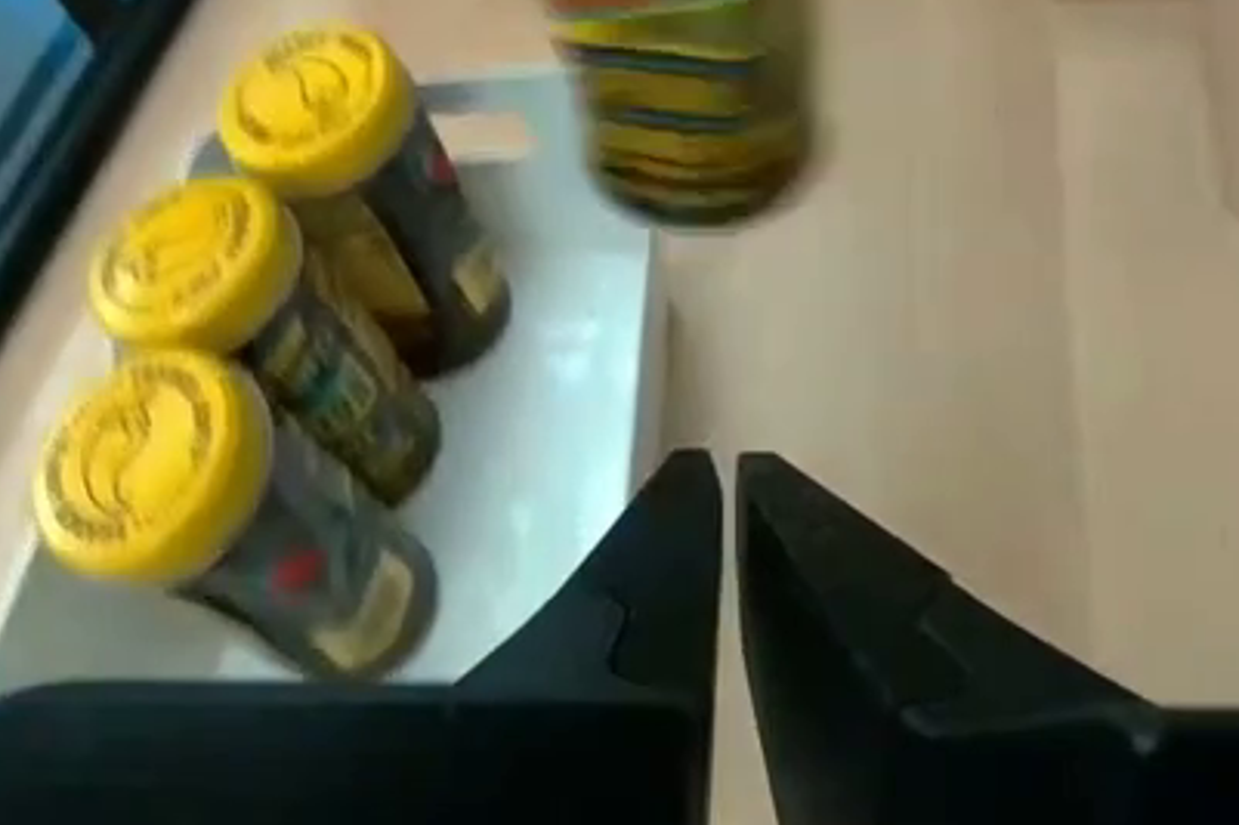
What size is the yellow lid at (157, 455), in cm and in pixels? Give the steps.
Actual size ≈ 4.6 cm
Edges: (117, 577), (191, 354)
Size in the image = √((191 - 117)² + (577 - 354)²) = 235 px
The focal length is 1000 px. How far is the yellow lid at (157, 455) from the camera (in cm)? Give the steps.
Distance = focal length · actual size / size in the image = 1000 · 4.6 / 235 = 19.6 cm
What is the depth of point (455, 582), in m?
0.288
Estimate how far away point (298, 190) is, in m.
0.246
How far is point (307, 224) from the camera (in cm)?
25.7
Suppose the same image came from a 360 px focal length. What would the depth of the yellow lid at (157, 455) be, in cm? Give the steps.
Distance = focal length · actual size / size in the image = 360 · 4.6 / 235 = 7.0 cm
